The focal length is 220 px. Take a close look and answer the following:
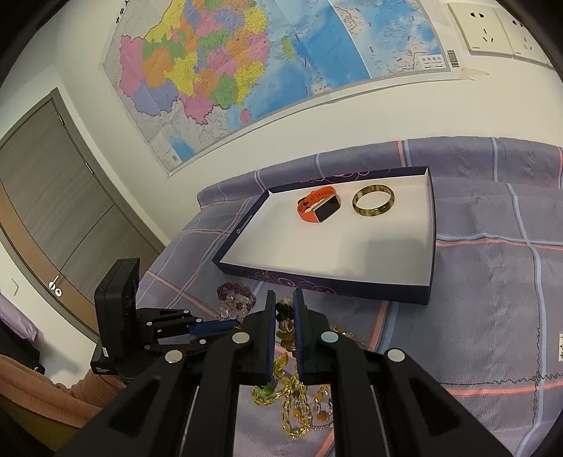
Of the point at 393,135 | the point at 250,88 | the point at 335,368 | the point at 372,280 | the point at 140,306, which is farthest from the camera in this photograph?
the point at 140,306

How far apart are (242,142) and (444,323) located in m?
0.511

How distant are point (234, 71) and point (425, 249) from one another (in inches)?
17.70

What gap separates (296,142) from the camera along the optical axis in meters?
0.404

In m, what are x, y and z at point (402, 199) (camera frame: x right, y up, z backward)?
(0.160, 0.059, -0.252)

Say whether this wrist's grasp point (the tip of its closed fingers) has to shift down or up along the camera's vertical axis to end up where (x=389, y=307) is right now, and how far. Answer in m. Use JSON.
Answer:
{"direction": "down", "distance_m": 0.021}

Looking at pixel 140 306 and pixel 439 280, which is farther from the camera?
pixel 140 306

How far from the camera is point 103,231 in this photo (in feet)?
3.528

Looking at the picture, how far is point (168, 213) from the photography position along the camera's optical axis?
1062 millimetres

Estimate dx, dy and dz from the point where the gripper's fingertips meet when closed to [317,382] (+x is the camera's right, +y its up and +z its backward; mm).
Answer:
(11, -12, 66)

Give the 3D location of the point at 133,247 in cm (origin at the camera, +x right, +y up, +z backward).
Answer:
(-103.9, -2.6, -124.7)

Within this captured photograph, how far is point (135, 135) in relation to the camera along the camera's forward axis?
0.649 m

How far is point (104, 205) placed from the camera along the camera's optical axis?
1064mm

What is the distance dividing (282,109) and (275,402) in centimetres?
45.1

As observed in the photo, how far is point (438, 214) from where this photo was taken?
20.7cm

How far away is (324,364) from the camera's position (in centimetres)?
6.6

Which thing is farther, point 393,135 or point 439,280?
point 393,135

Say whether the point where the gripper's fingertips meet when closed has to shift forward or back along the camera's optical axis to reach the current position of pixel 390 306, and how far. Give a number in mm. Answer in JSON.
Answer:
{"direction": "forward", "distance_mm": 44}

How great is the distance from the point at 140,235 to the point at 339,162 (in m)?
1.437

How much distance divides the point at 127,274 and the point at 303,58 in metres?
0.392

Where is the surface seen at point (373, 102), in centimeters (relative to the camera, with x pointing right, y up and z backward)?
(14.6, 22.7, -27.0)

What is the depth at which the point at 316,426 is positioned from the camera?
0.125m

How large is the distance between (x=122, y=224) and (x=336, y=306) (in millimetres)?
1515

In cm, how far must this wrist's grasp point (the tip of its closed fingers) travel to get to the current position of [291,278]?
10.3

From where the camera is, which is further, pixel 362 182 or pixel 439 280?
pixel 362 182

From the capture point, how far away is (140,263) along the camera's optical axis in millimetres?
1286

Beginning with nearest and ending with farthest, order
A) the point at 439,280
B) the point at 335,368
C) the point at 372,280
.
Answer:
the point at 335,368
the point at 439,280
the point at 372,280
